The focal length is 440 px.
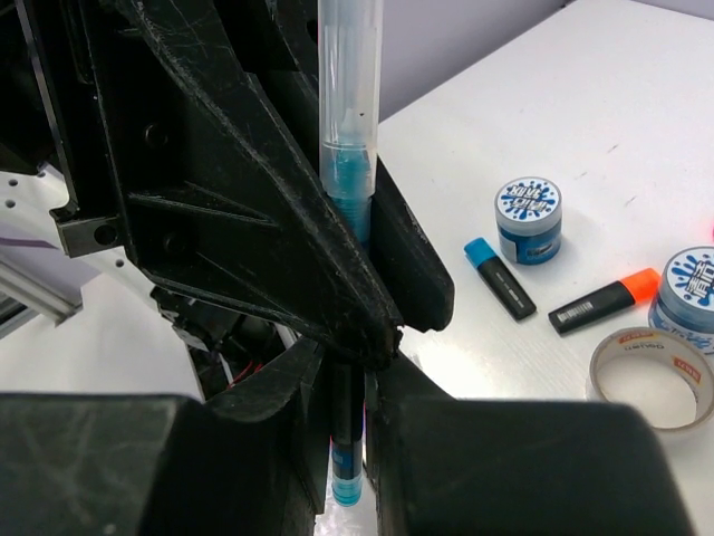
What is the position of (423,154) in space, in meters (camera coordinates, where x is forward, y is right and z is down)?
(0.629, 0.081, -0.158)

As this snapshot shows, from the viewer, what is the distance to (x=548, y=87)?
0.628 meters

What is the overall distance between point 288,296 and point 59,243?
38.8 centimetres

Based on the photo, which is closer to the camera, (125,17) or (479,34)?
(125,17)

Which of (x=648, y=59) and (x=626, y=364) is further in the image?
(x=648, y=59)

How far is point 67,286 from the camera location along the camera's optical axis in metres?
0.680

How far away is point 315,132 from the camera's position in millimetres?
101

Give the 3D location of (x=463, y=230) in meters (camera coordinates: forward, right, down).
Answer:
(0.524, 0.116, -0.041)

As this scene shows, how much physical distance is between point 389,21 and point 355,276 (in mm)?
694

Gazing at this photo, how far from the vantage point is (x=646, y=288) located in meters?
0.401

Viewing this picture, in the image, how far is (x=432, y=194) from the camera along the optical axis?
1.886 ft

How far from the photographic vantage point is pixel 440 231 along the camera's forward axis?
1.753ft

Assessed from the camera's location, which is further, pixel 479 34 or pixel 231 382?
pixel 479 34

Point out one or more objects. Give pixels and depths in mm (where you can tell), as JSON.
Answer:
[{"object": "blue-capped black highlighter", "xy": [499, 278], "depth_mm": 454}, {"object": "silver tape ring", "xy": [653, 337]}, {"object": "blue-white round tape roll", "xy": [527, 218], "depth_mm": 421}, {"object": "orange-capped black highlighter", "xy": [606, 300], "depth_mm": 404}]

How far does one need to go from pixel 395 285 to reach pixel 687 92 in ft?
2.065

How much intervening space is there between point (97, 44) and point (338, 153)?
62 millimetres

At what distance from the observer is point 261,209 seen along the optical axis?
9.5cm

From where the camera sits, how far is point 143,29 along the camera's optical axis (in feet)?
0.282
